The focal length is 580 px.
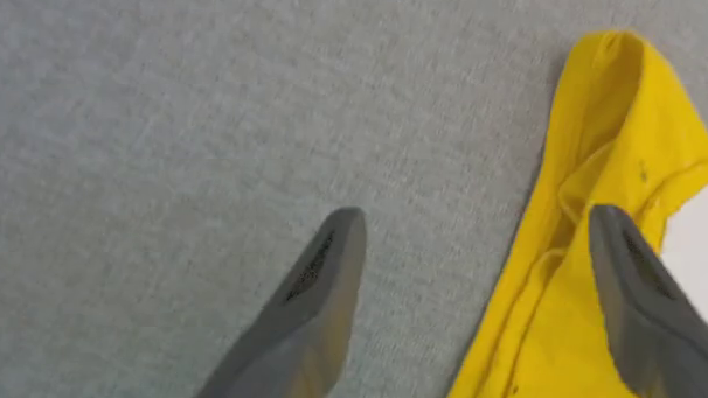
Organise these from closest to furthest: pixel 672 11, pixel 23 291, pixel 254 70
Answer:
pixel 23 291 < pixel 254 70 < pixel 672 11

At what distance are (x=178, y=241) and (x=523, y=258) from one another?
0.317 feet

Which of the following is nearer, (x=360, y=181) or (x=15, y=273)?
(x=15, y=273)

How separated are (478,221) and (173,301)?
0.284 feet

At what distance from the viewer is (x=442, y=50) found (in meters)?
0.18

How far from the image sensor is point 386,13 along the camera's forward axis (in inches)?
7.08

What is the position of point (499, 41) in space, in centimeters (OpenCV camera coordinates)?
(4.9, -5.4, 18.7)

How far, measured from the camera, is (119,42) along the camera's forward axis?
0.523 ft

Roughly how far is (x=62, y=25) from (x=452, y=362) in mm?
137

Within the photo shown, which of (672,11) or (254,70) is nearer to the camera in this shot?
(254,70)

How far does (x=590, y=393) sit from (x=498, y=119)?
89mm

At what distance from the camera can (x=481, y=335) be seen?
0.16 metres

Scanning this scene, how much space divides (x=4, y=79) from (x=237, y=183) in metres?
0.06

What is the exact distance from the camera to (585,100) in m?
0.18

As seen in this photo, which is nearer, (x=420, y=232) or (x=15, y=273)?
(x=15, y=273)

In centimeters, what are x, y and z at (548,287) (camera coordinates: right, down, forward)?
(5.8, 2.7, 16.4)

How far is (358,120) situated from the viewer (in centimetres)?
16.9

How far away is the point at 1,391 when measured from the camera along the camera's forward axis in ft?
0.46

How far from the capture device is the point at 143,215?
15.2cm

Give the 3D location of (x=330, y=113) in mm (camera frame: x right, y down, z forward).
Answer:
(-7, -25, 168)

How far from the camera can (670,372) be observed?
6.9 centimetres

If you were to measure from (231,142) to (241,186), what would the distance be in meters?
0.01

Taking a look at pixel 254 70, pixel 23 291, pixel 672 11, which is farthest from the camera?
pixel 672 11
